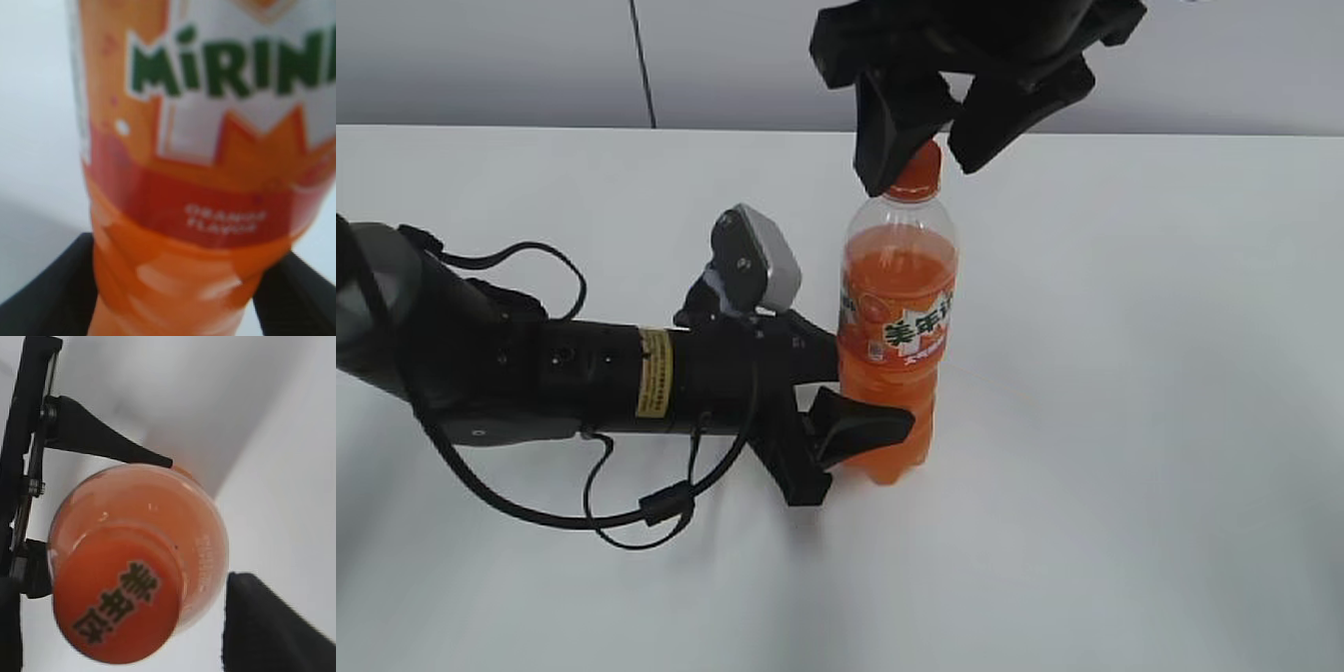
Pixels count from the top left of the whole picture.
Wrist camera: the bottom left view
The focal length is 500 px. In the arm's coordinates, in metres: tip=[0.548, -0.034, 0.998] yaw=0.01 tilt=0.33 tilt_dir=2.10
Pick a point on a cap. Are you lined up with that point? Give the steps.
Cap: pixel (125, 599)
Where the gripper would land: (124, 615)
Offset right in the image ≈ 0.002 m
Offset up in the image ≈ 0.008 m
Image right, in the arm's axes = (cos(yaw), sin(yaw)) = (cos(0.01), sin(0.01)) = (1.000, 0.010)
Image up, in the arm's axes = (-sin(yaw), cos(yaw)) = (-0.010, 1.000)
Move = offset right × image right + offset up × image up = 0.002 × (1.000, 0.010) + 0.008 × (-0.010, 1.000) = (0.002, 0.008) m
Target = tip + move = (0.548, -0.034) + (0.002, 0.008) = (0.550, -0.026) m
Length of the move = √(0.002² + 0.008²) = 0.008 m
Lined up (within 0.02 m)? 0.008 < 0.02, so yes
